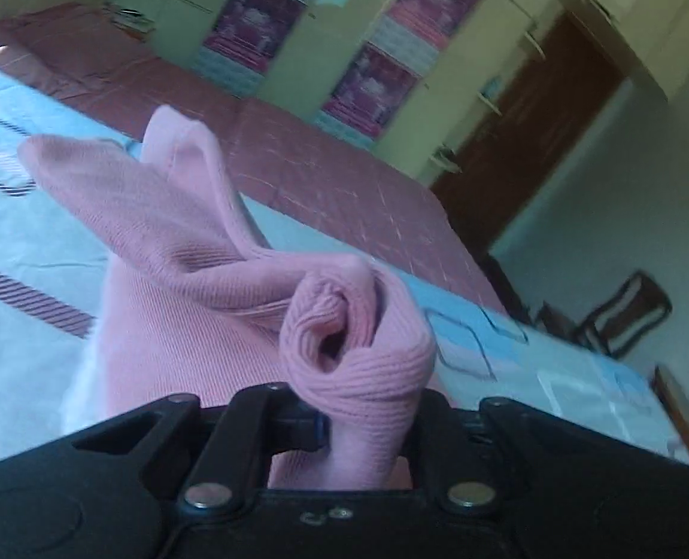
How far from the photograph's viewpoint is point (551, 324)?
241.2cm

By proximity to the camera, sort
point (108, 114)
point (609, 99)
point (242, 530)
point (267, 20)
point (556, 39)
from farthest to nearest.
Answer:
point (609, 99) > point (556, 39) > point (267, 20) > point (108, 114) > point (242, 530)

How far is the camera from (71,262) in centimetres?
29.2

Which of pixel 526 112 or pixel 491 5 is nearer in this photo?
pixel 491 5

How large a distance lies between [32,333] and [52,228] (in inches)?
4.27

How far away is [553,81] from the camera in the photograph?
9.148 ft

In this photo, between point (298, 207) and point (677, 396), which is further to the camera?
point (677, 396)

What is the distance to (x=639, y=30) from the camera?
82.74 inches

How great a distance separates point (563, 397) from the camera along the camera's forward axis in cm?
61.0

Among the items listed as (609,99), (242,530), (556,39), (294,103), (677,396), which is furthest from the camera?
(609,99)

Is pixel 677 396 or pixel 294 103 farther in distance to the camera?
pixel 294 103

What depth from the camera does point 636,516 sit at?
4.9 cm

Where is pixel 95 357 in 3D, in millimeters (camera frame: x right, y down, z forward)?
(-160, 51, 253)

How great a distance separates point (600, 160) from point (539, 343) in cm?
295.9

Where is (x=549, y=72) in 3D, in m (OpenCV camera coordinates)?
(1.492, -1.488, 2.740)

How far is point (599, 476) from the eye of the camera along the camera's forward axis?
0.060 meters

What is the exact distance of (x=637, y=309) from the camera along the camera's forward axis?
87.91 inches

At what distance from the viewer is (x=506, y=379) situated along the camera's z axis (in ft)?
1.816

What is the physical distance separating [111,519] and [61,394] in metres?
0.218

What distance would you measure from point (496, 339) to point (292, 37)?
2030mm

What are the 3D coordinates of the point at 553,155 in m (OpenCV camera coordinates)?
(1.663, -0.971, 3.174)

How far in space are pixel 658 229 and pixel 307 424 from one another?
118.96 inches

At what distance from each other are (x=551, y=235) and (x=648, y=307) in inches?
44.99
